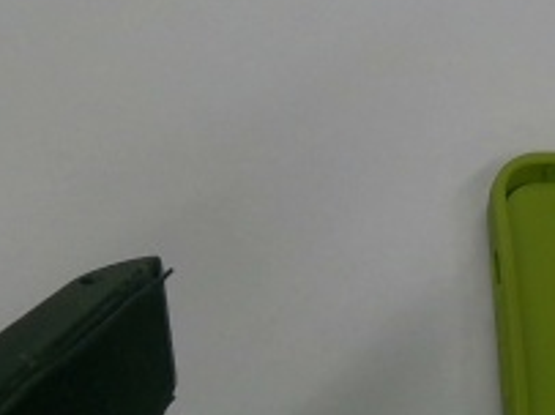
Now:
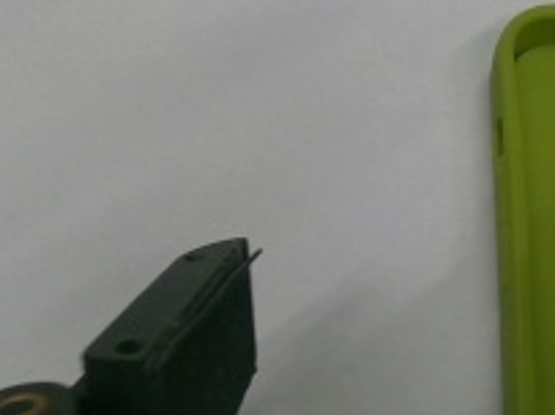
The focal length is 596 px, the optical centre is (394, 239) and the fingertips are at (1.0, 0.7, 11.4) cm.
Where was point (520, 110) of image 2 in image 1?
[513, 240]
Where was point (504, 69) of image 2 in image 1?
[498, 207]
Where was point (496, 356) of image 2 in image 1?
out of view
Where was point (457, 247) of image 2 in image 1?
[465, 364]
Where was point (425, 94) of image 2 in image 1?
[432, 228]
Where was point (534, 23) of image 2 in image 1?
[522, 168]
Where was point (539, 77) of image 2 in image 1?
[528, 211]
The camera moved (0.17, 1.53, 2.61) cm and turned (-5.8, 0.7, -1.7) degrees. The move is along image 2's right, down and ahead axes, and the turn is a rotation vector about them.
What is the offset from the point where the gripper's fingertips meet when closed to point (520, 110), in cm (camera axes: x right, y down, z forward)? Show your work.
Same point in image 1: (513, 240)
Lens distortion: small
With the camera's turn undone = (513, 240) rotated by (5.8, -0.7, 1.7) degrees = (507, 183)
Disparity in y = 183 − 110 = 73 px
Pixels from centre = 183 − 239 = -56 px
Depth = (focal length × move down − pixels from centre × move ahead) ÷ disparity = (596 × 1.53 − (-56) × 2.61) ÷ 73 = (911.88 − (-146.16)) ÷ 73 = 1058.04 ÷ 73 = 14.5 cm
Right of the camera = (x − centre x) × depth ÷ focal length = (520 − 394) × 14.5 ÷ 596 = 3.1 cm
Down from the camera = (y − centre y) × depth ÷ focal length = (110 − 239) × 14.5 ÷ 596 = -3.1 cm
Offset = (right, down, depth) − fingertips = (3.1, -3.1, 14.5) − (1.0, 0.7, 11.4) = (2.1, -3.8, 3.1) cm
Between the fingers? no
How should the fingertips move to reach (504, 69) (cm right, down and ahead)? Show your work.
Same point in image 1: (498, 207)
Lens distortion: small
With the camera's turn undone = (498, 207) rotated by (5.8, -0.7, 1.7) degrees = (493, 149)
Disparity in y = 149 − 69 = 80 px
Pixels from centre = 149 − 239 = -90 px
Depth = (focal length × move down − pixels from centre × move ahead) ÷ disparity = (596 × 1.53 − (-90) × 2.61) ÷ 80 = (911.88 − (-234.9)) ÷ 80 = 1146.78 ÷ 80 = 14.3 cm
Right of the camera = (x − centre x) × depth ÷ focal length = (504 − 394) × 14.3 ÷ 596 = 2.6 cm
Down from the camera = (y − centre y) × depth ÷ focal length = (69 − 239) × 14.3 ÷ 596 = -4.1 cm
Offset = (right, down, depth) − fingertips = (2.6, -4.1, 14.3) − (1.0, 0.7, 11.4) = (1.6, -4.8, 2.9) cm
Between the fingers? no
